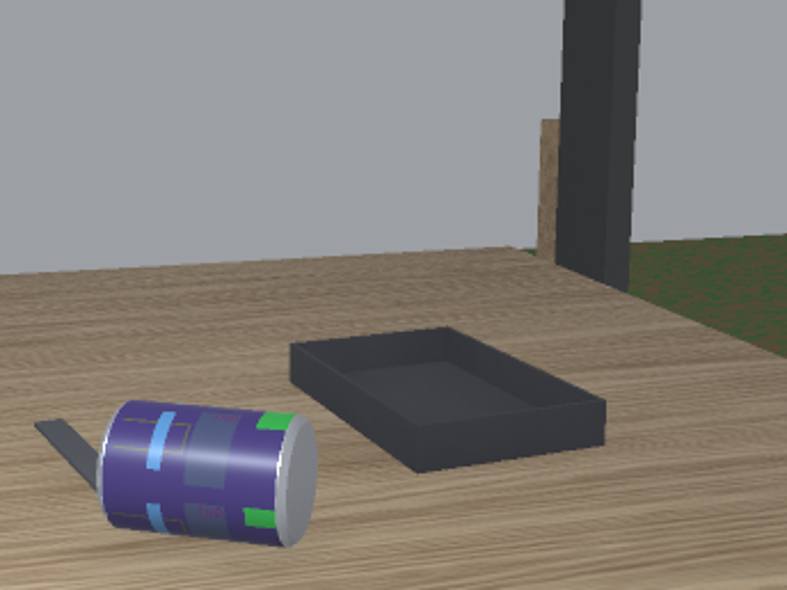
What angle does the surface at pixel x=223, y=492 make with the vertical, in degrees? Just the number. 5
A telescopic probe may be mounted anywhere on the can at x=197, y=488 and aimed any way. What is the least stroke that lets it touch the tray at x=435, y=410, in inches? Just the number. 3.9
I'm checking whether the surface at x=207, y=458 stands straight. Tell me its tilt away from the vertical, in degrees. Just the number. 33
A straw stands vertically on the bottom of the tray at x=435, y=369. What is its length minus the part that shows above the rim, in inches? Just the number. 1.1
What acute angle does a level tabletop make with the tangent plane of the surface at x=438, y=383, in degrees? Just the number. 0
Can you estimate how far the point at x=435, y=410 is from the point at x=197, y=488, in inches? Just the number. 11.7
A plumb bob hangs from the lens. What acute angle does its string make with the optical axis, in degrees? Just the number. 77
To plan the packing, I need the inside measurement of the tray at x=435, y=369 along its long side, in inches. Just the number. 8.5
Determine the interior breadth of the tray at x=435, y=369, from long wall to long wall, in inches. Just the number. 5.4
